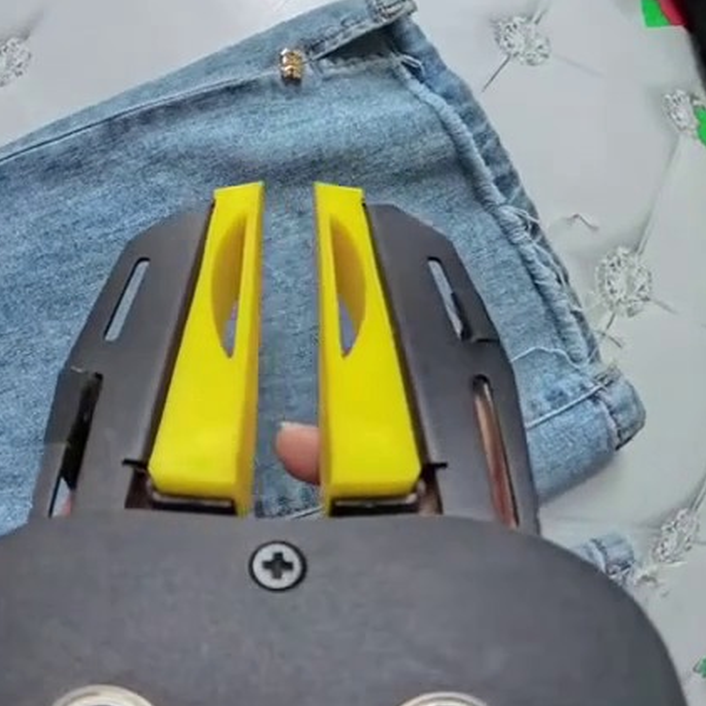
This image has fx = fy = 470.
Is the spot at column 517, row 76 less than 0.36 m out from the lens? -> Yes.
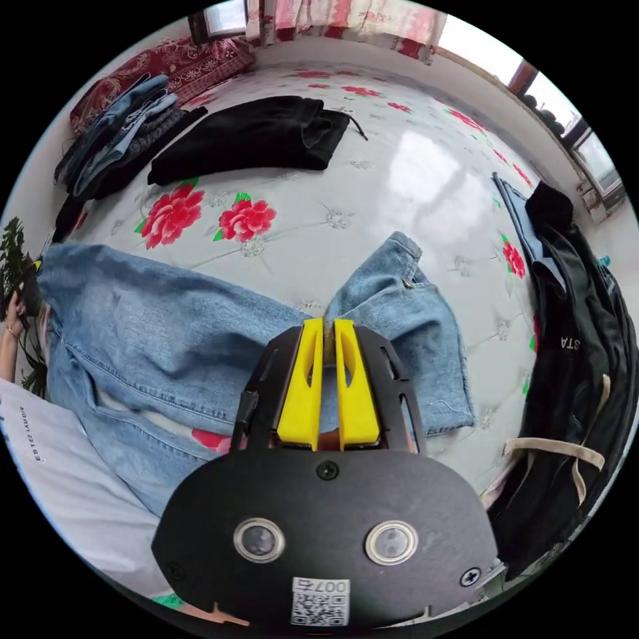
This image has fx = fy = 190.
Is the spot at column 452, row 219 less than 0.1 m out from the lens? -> No.
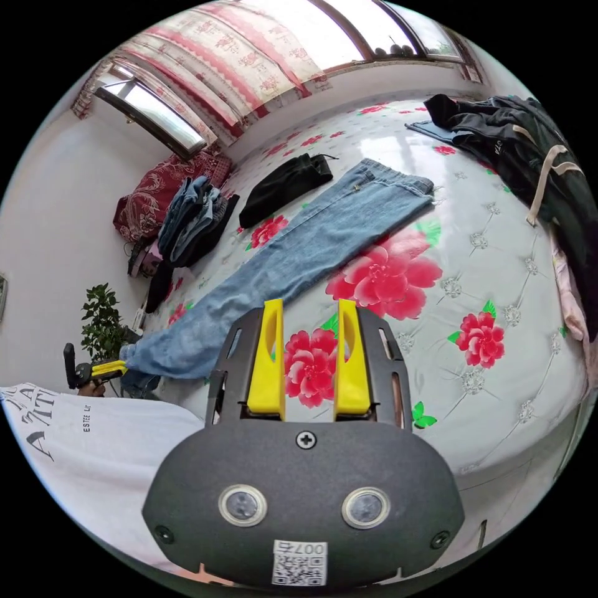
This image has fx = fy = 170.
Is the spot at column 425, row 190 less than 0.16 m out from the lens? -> No.
